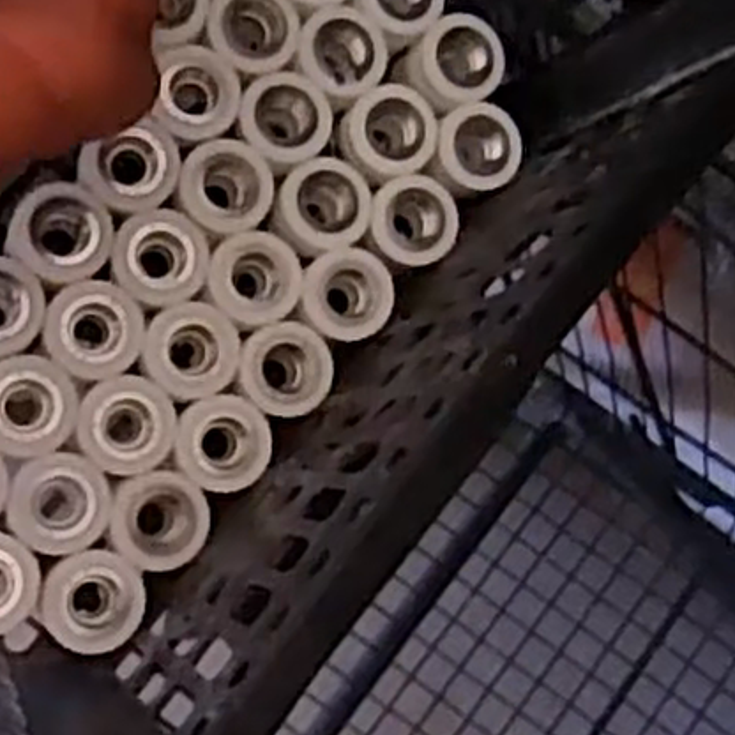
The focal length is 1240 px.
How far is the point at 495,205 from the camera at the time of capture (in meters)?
0.563

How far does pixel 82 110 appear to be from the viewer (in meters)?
0.378

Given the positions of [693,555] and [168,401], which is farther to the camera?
[693,555]

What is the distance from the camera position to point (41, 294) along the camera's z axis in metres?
0.499

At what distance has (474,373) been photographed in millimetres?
392

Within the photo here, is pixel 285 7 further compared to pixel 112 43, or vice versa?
pixel 285 7

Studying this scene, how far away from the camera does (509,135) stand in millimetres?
570

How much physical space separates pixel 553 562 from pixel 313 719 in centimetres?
21.4

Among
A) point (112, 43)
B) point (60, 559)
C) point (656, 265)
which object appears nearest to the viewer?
point (112, 43)

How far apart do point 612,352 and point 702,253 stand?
0.586ft

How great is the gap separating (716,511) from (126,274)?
568 mm

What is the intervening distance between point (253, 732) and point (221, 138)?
0.884 ft

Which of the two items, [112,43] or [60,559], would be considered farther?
[60,559]

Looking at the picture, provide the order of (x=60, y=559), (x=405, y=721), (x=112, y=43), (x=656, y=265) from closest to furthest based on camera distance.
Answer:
1. (x=112, y=43)
2. (x=60, y=559)
3. (x=656, y=265)
4. (x=405, y=721)

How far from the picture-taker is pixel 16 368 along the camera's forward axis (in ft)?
1.625

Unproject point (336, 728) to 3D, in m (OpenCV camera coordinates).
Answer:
(-0.023, 0.267, 0.917)

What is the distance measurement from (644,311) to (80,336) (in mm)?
401

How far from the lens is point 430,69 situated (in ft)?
1.867

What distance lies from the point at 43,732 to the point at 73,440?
123 millimetres

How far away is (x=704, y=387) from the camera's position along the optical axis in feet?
2.669

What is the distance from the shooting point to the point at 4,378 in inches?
19.41

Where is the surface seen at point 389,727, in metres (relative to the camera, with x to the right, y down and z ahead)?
(0.016, 0.261, 0.901)

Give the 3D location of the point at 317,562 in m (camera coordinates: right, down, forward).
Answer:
(-0.015, 0.060, 0.380)
